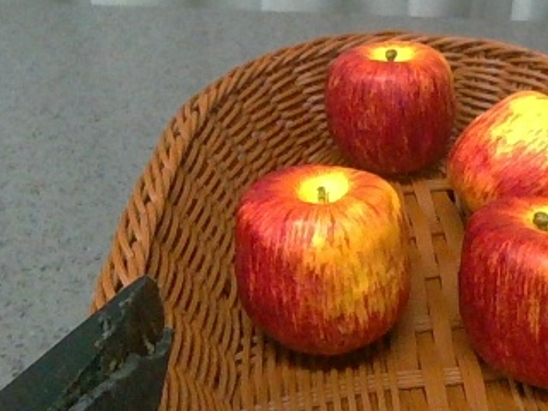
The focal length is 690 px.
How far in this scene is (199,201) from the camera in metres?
0.312

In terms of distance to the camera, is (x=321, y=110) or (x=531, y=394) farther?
(x=321, y=110)

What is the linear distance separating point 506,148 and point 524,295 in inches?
3.20

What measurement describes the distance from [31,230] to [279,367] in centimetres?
17.6

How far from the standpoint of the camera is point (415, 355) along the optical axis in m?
0.273

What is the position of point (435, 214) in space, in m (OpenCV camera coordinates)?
(0.084, 0.005, 0.348)

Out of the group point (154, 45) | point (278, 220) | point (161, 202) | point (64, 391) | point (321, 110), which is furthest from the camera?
point (154, 45)

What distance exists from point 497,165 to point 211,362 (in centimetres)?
14.0

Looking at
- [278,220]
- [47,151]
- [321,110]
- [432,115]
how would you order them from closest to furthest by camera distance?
[278,220] → [432,115] → [321,110] → [47,151]

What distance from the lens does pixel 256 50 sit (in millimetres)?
572

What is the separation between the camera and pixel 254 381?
10.56 inches

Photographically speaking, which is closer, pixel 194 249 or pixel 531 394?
pixel 531 394

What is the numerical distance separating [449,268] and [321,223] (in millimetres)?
105

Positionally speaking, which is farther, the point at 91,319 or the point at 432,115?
the point at 432,115

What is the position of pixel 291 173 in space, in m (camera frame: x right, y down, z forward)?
(0.008, -0.013, 0.268)

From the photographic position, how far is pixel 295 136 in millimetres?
394

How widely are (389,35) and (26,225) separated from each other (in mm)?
230

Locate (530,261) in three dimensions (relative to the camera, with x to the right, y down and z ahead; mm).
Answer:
(86, 19, 223)

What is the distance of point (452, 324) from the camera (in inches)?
11.17

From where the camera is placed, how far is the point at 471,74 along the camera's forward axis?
39.2cm

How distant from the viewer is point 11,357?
1.013ft

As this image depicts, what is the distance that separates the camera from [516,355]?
236mm

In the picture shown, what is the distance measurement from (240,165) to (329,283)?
13.3 centimetres
